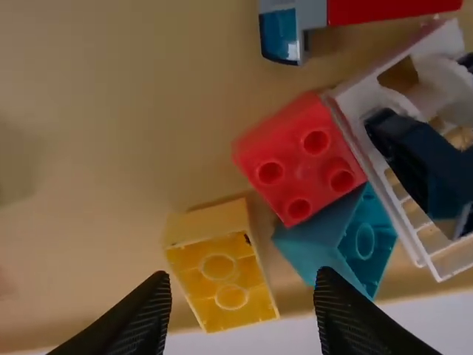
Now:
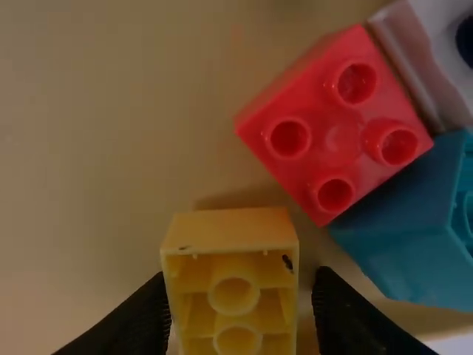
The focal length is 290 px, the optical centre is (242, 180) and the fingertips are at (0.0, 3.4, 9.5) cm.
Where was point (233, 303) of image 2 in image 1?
[221, 273]
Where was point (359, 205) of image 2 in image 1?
[313, 217]
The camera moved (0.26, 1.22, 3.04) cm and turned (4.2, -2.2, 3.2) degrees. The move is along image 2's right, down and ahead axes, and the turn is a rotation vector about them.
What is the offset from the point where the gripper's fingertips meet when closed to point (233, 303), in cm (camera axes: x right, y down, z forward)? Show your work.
Same point in image 1: (221, 273)
Lens distortion: small
With the camera's turn undone = (221, 273) rotated by (-4.2, 2.2, -3.2) degrees = (238, 298)
Disparity in x = 238 - 233 = 5 px, too small to triangulate
Depth: about 7.2 cm
Right of the camera = (x - centre x) * depth / focal length = (233 - 242) * 7.2 / 290 = -0.2 cm
Down from the camera = (y - centre y) * depth / focal length = (303 - 180) * 7.2 / 290 = 3.1 cm
From the fingertips = (right, down, depth) - fingertips = (-0.2, 3.1, 7.2) - (0.0, 3.4, 9.5) = (-0.2, -0.3, -2.3) cm
Would closing now pinch that exact spot? maybe
